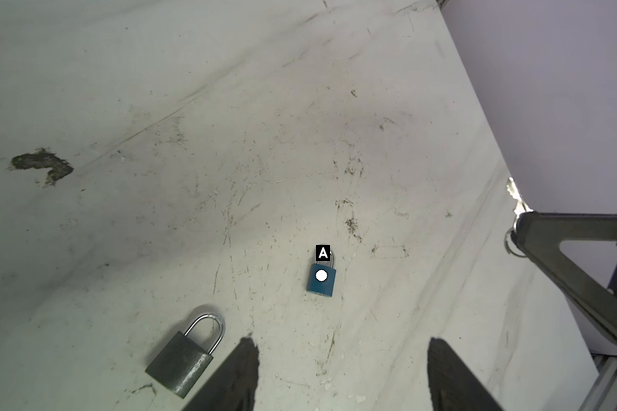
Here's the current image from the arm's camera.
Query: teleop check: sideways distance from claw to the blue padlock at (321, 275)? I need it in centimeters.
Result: Around 2.1 cm to the left.
